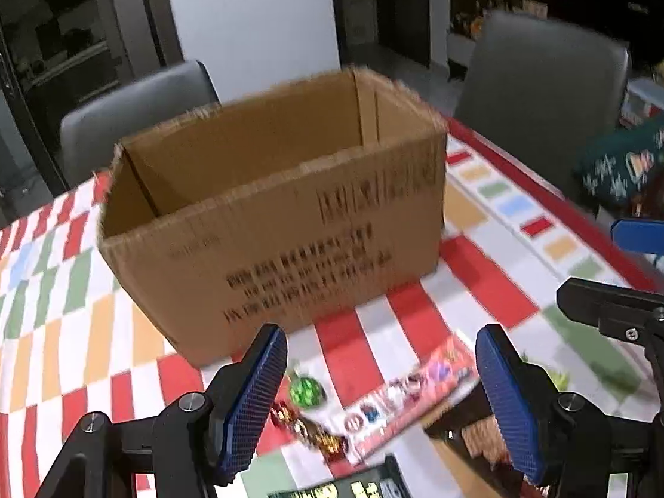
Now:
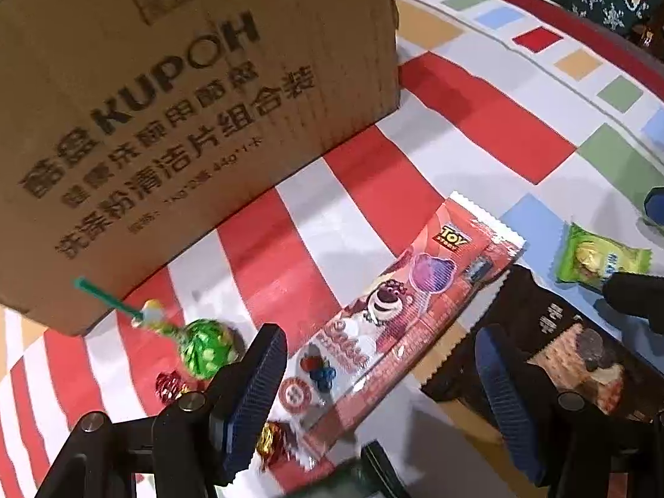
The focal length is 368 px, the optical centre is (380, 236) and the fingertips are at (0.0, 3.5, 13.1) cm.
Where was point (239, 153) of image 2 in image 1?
[343, 288]
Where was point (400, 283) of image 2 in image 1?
[420, 374]
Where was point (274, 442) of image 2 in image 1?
[338, 447]
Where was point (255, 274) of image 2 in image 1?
[337, 357]
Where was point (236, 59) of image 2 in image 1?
[358, 245]
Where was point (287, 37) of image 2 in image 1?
[385, 238]
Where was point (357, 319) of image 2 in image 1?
[394, 389]
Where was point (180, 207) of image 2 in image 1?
[302, 310]
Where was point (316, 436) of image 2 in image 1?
[361, 447]
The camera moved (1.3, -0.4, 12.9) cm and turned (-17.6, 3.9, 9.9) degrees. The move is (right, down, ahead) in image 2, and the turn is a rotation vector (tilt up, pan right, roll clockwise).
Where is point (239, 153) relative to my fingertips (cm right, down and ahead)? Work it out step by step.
Match in image 1: (343, 288)
Lens distortion: too large to triangulate
Estimated depth ≈ 14.6 cm
Right of the camera ≈ -6.0 cm
Down from the camera ≈ -3.5 cm
From the fingertips = (right, down, depth) - fingertips = (-6.0, -3.5, 14.6) - (0.0, 3.5, 13.1) = (-6.0, -7.0, 1.5) cm
If I closed now, would that point be between the fingertips? no
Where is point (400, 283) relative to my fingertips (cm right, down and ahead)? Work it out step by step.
Match in image 1: (420, 374)
Lens distortion: too large to triangulate
Estimated depth ≈ 14.0 cm
Right of the camera = (x - centre x) × depth / focal length = (400 - 380) × 14.0 / 368 = 0.8 cm
Down from the camera = (y - centre y) × depth / focal length = (283 - 236) × 14.0 / 368 = 1.8 cm
From the fingertips = (right, down, depth) - fingertips = (0.8, 1.8, 14.0) - (0.0, 3.5, 13.1) = (0.8, -1.7, 0.9) cm
If I closed now, would that point be between the fingertips? maybe
